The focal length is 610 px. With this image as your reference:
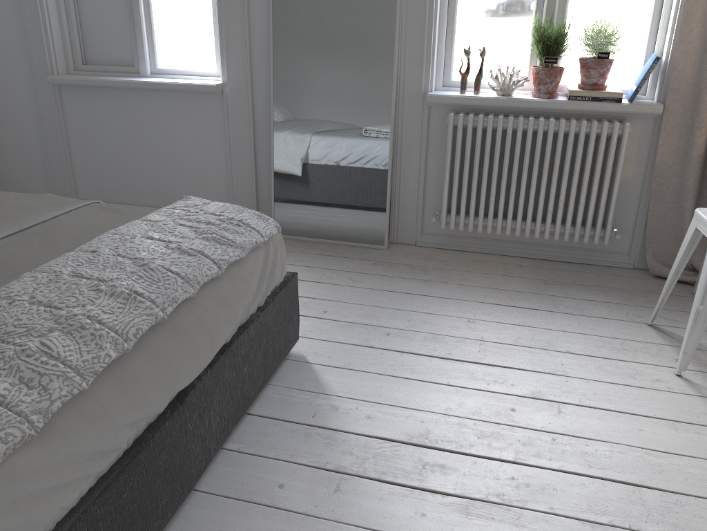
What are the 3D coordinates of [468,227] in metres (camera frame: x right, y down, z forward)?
(0.60, -0.19, 3.17)

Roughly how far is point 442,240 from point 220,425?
76.2 inches

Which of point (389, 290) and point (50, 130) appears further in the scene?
point (50, 130)

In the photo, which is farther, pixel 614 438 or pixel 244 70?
pixel 244 70

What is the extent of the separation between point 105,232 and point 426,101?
1.82 m

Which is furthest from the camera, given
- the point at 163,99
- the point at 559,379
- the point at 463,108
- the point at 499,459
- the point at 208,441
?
the point at 163,99

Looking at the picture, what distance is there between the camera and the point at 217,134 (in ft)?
11.5

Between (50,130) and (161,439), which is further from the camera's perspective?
(50,130)

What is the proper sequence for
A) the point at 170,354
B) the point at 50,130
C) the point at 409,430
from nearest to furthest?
the point at 170,354 → the point at 409,430 → the point at 50,130

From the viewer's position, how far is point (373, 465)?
5.72 feet

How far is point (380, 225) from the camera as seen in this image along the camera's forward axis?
331 centimetres

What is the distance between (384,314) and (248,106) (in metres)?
1.49

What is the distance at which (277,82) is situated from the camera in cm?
322

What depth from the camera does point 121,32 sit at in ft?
11.8

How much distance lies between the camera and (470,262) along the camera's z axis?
3170mm

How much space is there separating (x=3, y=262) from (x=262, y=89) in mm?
1984

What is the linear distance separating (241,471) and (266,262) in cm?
62

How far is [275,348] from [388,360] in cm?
44

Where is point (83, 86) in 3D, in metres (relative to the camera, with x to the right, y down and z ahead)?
(-1.58, -1.03, 3.57)

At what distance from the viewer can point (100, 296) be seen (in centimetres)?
137

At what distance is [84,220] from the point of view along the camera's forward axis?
2.01m

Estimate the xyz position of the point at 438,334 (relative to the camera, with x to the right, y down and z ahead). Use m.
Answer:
(0.34, 0.28, 2.46)

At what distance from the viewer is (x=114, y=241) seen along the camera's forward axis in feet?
5.45
